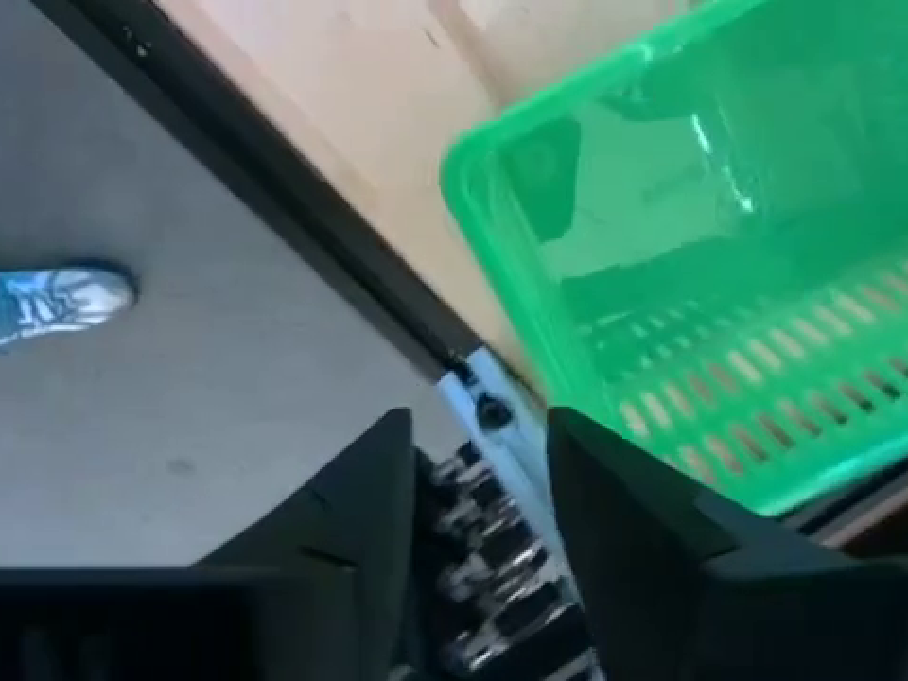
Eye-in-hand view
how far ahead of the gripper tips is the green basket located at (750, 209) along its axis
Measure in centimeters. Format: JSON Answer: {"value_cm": 9.1}
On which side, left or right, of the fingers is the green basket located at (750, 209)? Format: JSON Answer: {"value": "right"}
